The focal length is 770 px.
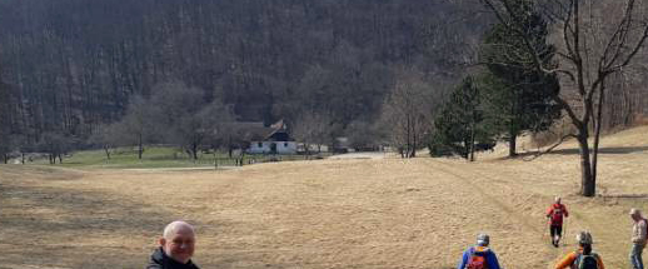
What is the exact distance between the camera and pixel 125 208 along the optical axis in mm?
33228

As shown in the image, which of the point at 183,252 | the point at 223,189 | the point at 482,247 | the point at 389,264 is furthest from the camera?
the point at 223,189

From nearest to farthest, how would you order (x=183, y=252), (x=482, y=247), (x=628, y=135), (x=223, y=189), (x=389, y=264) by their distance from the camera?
1. (x=183, y=252)
2. (x=482, y=247)
3. (x=389, y=264)
4. (x=223, y=189)
5. (x=628, y=135)

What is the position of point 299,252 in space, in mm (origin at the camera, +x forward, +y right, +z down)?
(25608, -731, 3814)

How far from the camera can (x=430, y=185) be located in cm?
3601

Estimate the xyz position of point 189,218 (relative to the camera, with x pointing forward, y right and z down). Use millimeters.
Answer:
(32214, -5305, 3352)

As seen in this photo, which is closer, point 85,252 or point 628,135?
point 85,252

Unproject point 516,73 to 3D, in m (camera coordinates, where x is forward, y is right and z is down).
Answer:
(47.95, 12.21, -3.88)

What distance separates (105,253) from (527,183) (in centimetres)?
1938

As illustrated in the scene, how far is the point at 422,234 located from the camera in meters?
26.6

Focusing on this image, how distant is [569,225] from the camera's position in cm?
2533

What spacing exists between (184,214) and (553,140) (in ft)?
114

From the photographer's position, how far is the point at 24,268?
74.9 ft

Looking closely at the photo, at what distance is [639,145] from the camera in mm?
48789

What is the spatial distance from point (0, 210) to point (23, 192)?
403 cm

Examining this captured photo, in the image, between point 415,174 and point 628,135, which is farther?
point 628,135

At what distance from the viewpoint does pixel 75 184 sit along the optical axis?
3904 centimetres

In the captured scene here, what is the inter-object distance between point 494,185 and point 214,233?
13.5 m

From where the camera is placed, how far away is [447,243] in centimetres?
2496

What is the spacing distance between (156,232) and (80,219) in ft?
11.4

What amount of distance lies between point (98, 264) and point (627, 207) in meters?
17.7

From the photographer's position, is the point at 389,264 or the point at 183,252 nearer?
the point at 183,252

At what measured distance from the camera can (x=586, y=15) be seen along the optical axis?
61235 mm
